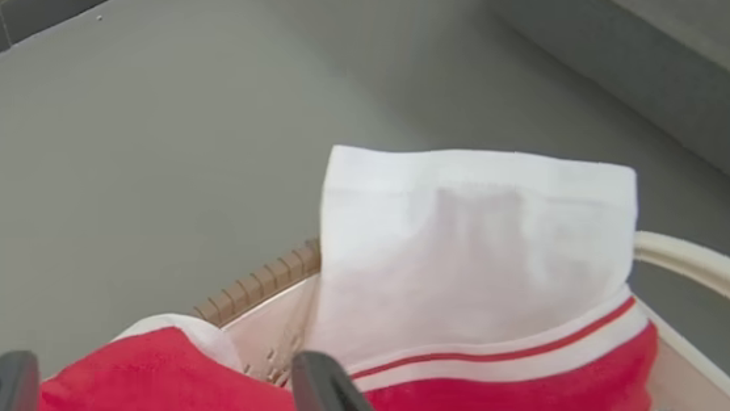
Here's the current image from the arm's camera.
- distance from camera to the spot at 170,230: 0.465 m
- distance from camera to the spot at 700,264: 0.244 m
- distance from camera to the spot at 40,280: 0.422 m
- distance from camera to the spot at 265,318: 0.274 m
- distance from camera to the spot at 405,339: 0.302 m
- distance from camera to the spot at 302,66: 0.588 m
